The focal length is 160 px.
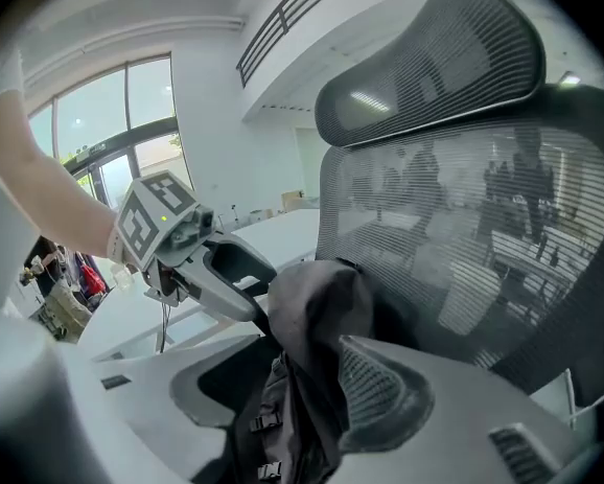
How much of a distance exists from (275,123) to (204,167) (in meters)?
1.701

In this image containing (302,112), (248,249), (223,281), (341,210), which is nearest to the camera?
(223,281)

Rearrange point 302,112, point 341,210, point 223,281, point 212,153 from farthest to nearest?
point 302,112 → point 212,153 → point 341,210 → point 223,281

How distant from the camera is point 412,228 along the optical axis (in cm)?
18.7

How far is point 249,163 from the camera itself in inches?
112.00

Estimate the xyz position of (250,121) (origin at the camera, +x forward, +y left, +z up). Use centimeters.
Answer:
(260.9, 98.9, 233.8)

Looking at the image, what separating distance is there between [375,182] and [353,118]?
11.7cm

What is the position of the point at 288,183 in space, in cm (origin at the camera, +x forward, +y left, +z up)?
(347.1, 29.4, 132.6)

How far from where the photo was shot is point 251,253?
237mm

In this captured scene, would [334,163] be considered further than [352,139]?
Yes

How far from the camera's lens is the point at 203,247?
17.9 cm

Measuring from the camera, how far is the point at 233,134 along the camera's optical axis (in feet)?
8.244

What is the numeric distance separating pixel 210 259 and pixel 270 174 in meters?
3.354

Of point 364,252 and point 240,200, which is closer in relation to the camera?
point 364,252

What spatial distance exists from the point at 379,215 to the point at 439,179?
0.105 m

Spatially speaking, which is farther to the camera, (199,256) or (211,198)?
(211,198)

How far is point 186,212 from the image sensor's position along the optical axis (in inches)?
6.18

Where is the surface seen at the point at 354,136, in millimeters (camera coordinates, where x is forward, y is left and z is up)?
(245, -91, 187)

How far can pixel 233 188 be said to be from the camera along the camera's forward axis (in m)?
2.793

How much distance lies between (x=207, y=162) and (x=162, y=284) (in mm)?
3092

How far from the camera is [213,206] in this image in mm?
2667

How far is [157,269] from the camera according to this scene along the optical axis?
13.1cm

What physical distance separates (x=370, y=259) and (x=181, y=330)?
3.079 ft
